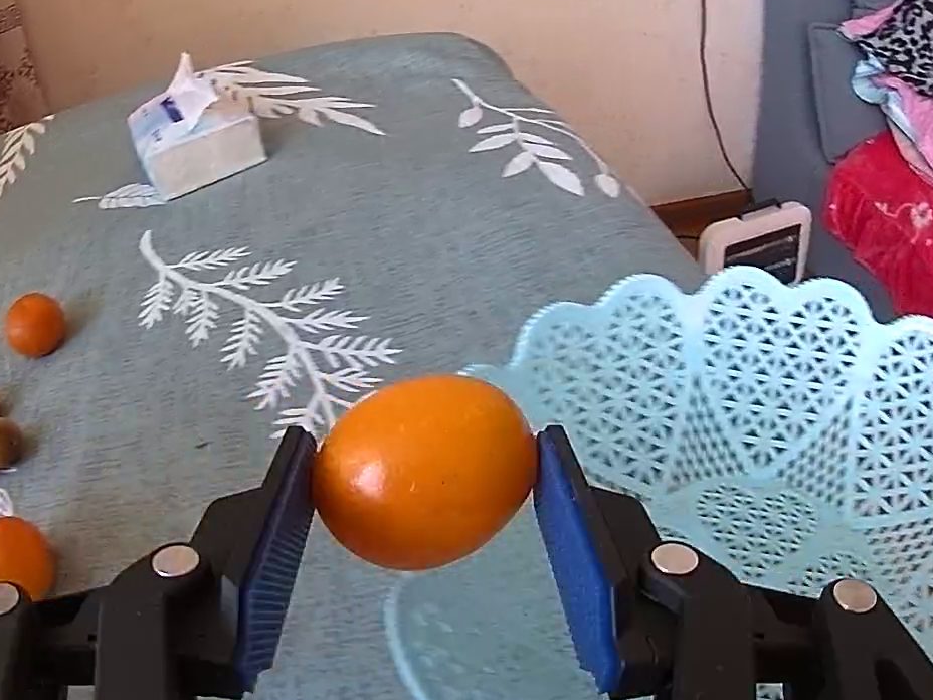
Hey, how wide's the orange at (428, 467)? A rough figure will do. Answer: About 4 centimetres, judging by the image.
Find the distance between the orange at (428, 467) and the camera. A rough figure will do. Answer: I'd say 10 centimetres.
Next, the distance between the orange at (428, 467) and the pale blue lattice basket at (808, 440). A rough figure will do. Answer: My estimate is 18 centimetres.
